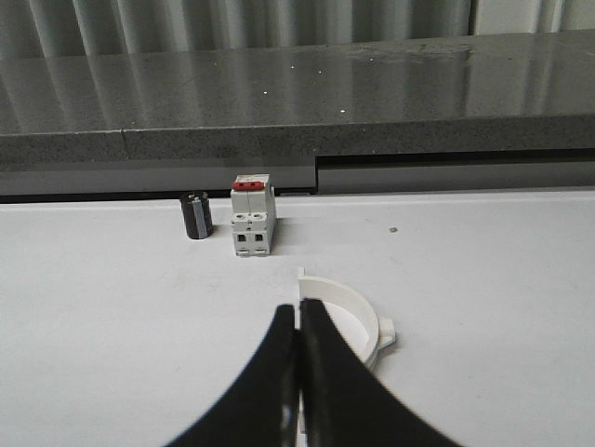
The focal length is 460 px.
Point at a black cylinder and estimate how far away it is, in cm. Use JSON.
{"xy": [195, 202], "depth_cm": 48.6}
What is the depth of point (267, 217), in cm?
46.0
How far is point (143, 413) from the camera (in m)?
0.310
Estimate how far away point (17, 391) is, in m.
0.334
